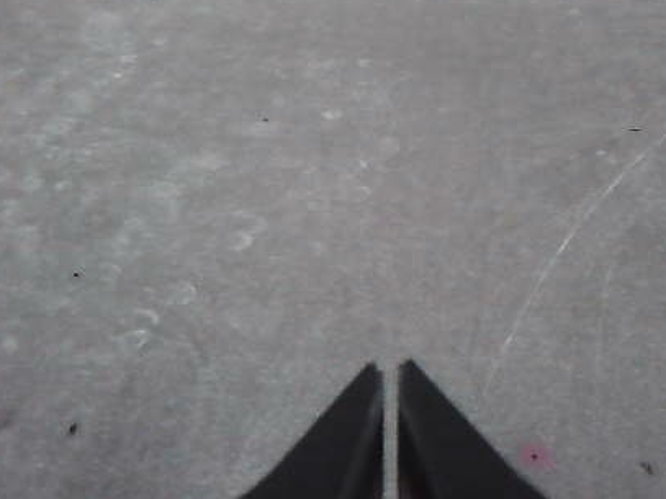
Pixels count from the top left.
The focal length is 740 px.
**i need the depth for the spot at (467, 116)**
~45.7 centimetres.

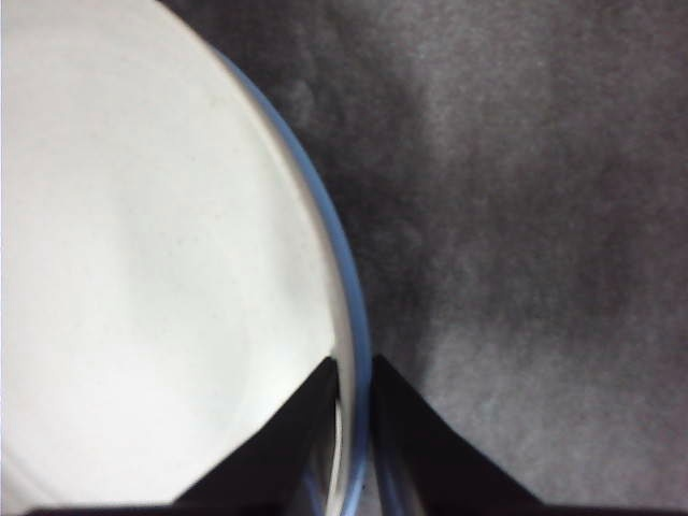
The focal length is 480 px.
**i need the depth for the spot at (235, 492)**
~6.9 centimetres.

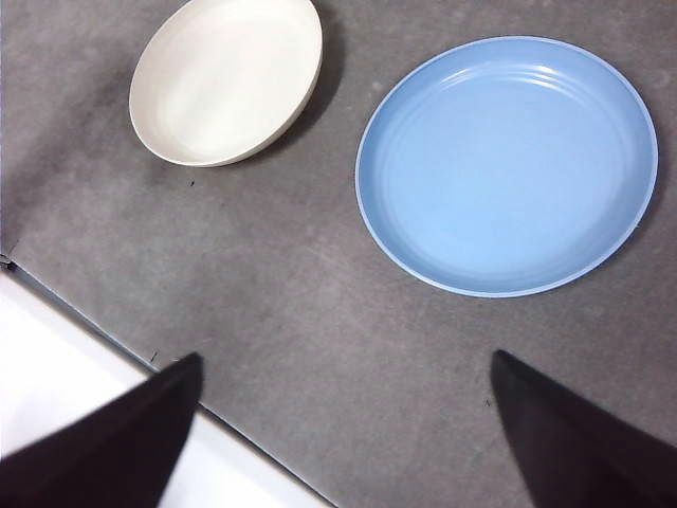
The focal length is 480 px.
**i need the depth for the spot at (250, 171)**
~42.6 centimetres.

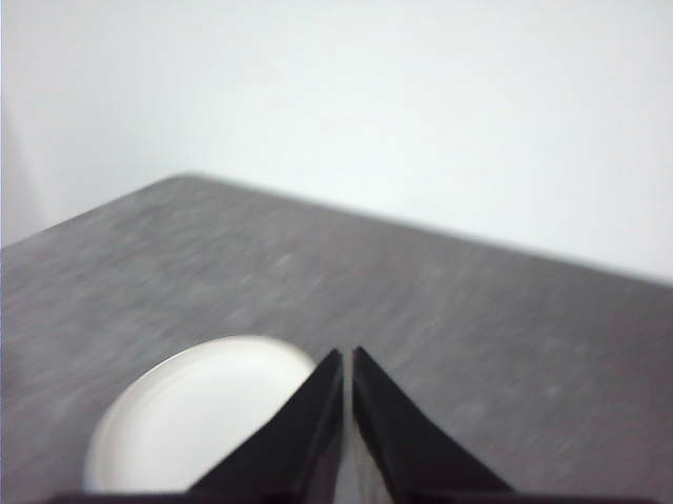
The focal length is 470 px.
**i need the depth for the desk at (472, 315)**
~59.7 centimetres.

